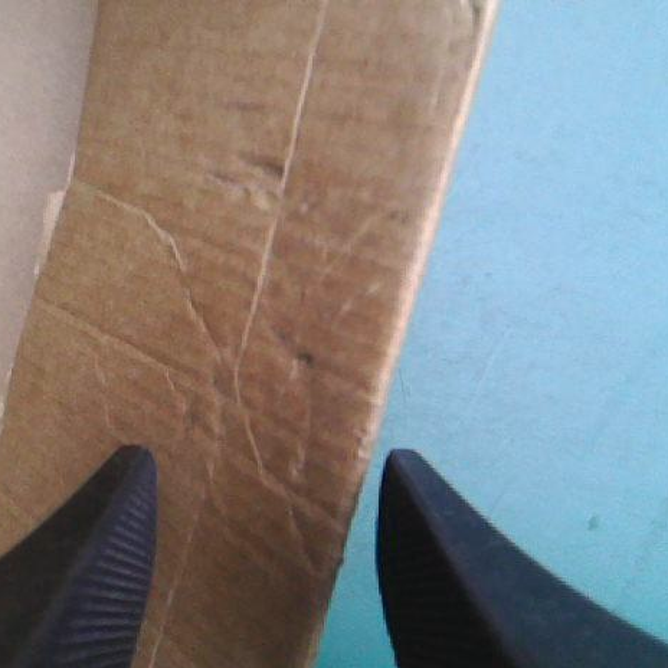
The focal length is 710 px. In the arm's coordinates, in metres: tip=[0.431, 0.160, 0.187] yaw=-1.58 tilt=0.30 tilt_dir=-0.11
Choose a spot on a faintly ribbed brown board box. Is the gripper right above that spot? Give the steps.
Faintly ribbed brown board box: at (235, 216)
Spot straight below the gripper: (267, 490)
Offset right in the picture: about -0.007 m
Offset up in the picture: about 0.050 m
Picture right, in the arm's axes = (cos(yaw), sin(yaw)) = (cos(-1.58), sin(-1.58)) = (-0.009, -1.000)
Picture up, in the arm's axes = (-sin(yaw), cos(yaw)) = (1.000, -0.009)
Move = offset right * picture right + offset up * picture up = -0.007 * (-0.009, -1.000) + 0.050 * (1.000, -0.009) = (0.050, 0.007) m
Goal = tip + move = (0.431, 0.160) + (0.050, 0.007) = (0.481, 0.167) m
Length of the move = sqrt(0.050^2 + 0.007^2) = 0.050 m
Lined up (within 0.02 m)? 0.050 >= 0.02, so no
